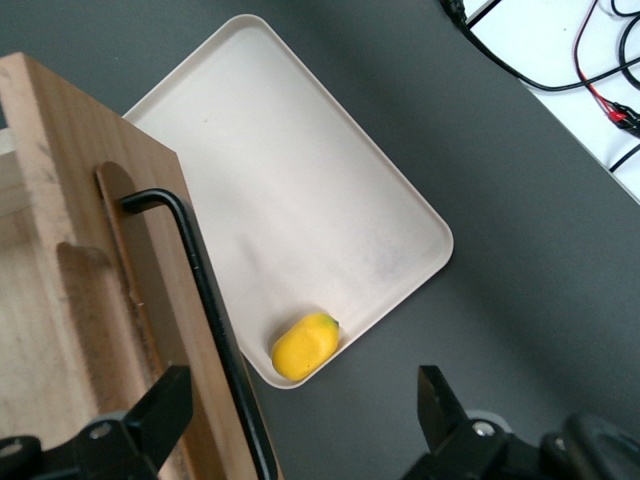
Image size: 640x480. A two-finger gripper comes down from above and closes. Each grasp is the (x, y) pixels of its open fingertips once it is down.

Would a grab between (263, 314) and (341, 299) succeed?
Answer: No

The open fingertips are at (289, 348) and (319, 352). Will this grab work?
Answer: No

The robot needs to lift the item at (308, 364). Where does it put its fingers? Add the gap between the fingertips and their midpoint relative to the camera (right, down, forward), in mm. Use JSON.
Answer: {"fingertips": [[286, 318], [329, 366]], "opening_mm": 71, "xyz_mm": [-18, 114, 430]}

